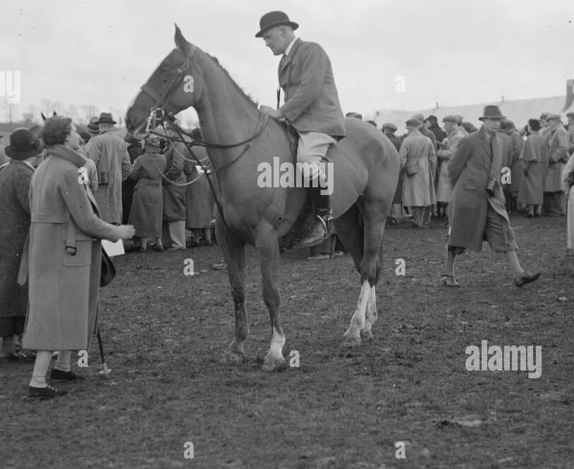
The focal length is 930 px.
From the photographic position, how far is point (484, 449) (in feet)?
19.1

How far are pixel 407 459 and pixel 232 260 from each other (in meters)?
3.22

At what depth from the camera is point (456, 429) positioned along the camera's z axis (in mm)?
6279

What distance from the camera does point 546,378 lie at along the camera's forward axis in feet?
25.0

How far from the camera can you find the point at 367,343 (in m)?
9.09

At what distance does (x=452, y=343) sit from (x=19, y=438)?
4.41 metres

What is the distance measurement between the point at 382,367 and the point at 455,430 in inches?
72.6

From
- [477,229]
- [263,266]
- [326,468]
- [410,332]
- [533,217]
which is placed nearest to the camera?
[326,468]

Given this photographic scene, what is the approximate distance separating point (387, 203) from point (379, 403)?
3.14m

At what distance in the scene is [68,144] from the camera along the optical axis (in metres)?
7.39

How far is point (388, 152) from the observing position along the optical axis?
9.62 m

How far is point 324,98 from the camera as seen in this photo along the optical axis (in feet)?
27.9

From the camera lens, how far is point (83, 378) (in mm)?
7920

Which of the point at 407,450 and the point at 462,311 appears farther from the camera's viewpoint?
the point at 462,311

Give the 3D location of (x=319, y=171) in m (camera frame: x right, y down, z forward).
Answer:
(0.29, -0.57, 8.33)

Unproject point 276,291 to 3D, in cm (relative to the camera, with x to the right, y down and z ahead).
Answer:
(-9, 50, 824)

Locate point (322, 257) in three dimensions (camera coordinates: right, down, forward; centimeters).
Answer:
(61, 39, 1581)

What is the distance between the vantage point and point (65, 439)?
6249 mm

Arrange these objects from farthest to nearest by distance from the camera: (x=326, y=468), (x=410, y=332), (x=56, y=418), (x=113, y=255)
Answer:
1. (x=113, y=255)
2. (x=410, y=332)
3. (x=56, y=418)
4. (x=326, y=468)

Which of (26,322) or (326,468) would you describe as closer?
(326,468)

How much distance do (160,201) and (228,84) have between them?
8679 millimetres

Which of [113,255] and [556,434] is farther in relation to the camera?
[113,255]

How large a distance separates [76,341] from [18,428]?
90cm
